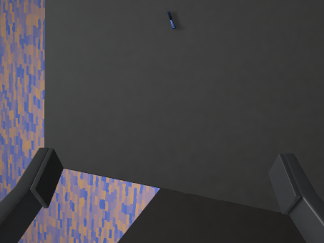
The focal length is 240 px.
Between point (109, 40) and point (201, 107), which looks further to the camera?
point (109, 40)

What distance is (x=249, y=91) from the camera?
0.820 feet

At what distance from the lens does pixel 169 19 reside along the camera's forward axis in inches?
10.35

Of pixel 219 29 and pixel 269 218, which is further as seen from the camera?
pixel 269 218

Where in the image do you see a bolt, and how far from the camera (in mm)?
(172, 21), 262 mm

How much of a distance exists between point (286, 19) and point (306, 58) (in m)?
0.044

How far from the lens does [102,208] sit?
53.92 inches

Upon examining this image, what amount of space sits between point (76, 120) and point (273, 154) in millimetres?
245

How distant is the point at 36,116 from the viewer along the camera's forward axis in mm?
1432

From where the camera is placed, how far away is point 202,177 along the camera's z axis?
27.6cm

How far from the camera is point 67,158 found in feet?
1.088

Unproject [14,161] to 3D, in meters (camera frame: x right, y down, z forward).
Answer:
(-0.939, 0.253, 1.527)

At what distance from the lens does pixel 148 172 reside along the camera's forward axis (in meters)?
0.296

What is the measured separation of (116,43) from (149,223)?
2.063 ft

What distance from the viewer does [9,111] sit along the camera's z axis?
1490 mm

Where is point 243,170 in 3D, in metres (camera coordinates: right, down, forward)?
(0.090, 0.054, 0.261)

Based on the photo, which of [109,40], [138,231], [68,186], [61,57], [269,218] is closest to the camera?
[109,40]

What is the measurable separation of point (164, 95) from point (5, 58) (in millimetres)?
1549
